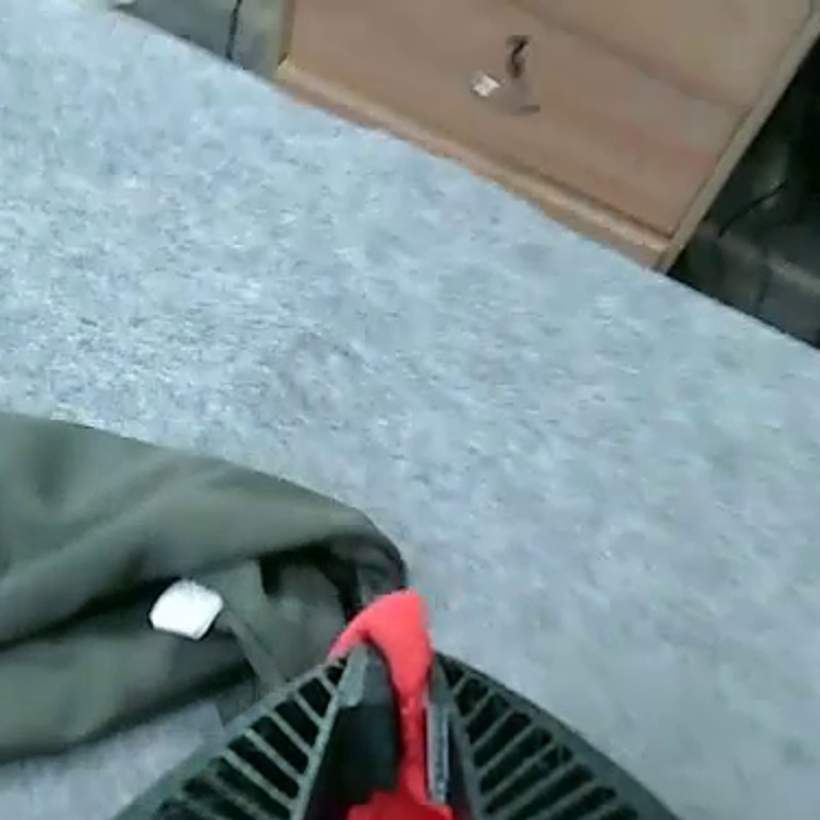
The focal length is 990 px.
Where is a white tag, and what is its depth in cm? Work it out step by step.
Position in the image: (186, 611)
Edges: (174, 632), (198, 583)
Span in pixels = sqrt((198 - 174)^2 + (632 - 583)^2) = 55 px
True span ≈ 1.3 cm
Distance = focal length * true span / span in pixels = 990 * 1.3 / 55 = 23.4 cm
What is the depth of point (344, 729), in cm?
11.9
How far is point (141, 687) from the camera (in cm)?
24.5
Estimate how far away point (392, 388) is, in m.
0.323
